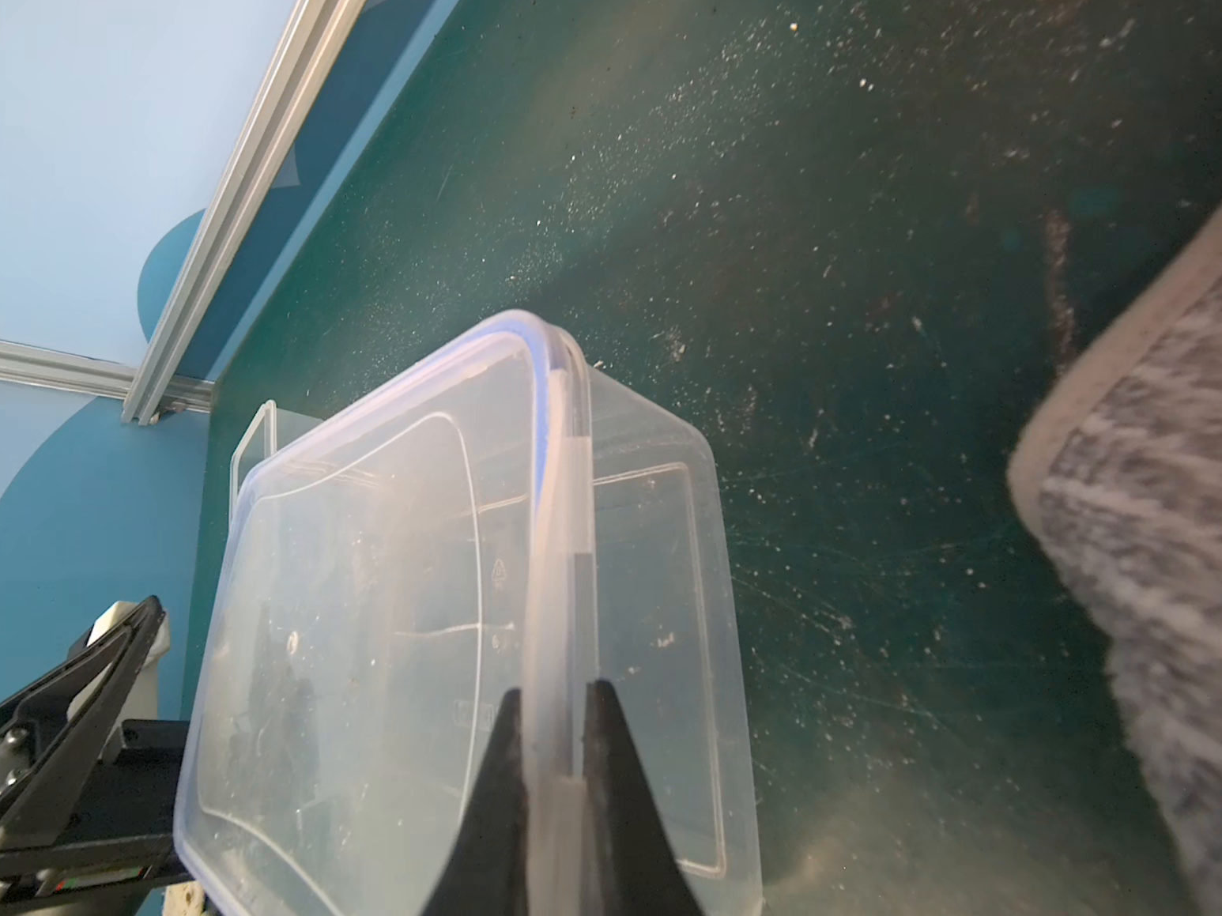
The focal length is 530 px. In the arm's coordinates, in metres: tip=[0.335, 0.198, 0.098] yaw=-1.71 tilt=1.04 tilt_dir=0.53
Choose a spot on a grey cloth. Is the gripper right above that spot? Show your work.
Grey cloth: pixel (1155, 456)
Spot straight below the gripper: (767, 673)
Error right in the image ≈ 0.084 m
Error up in the image ≈ 0.044 m
Image right, in the arm's axes = (cos(yaw), sin(yaw)) = (cos(-1.71), sin(-1.71)) = (-0.139, -0.990)
Image up, in the arm's axes = (-sin(yaw), cos(yaw)) = (0.990, -0.139)
Move = error right * image right + error up * image up = 0.084 * (-0.139, -0.990) + 0.044 * (0.990, -0.139) = (0.032, -0.089) m
New position = tip + move = (0.335, 0.198) + (0.032, -0.089) = (0.367, 0.109) m
Length of the move = sqrt(0.032^2 + (-0.089)^2) = 0.095 m
Lined up (within 0.02 m)? 0.095 >= 0.02, so no
